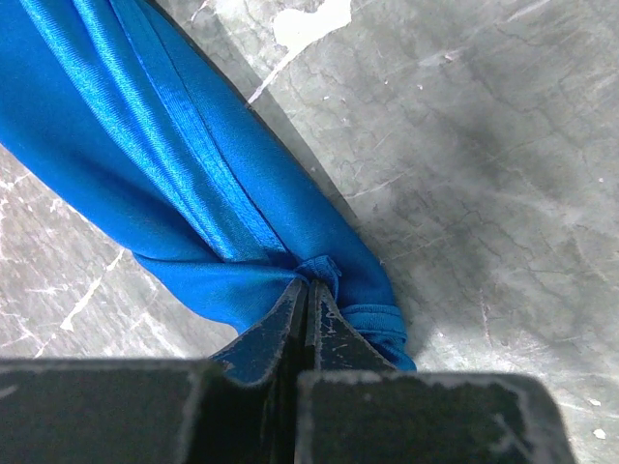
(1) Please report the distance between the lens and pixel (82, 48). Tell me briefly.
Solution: Depth: 161 mm.
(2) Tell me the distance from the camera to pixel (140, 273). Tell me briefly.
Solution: About 233 mm from the camera.
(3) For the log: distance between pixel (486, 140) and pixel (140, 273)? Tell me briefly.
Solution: About 192 mm.
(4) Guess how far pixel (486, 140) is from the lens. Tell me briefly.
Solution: Depth: 110 mm.
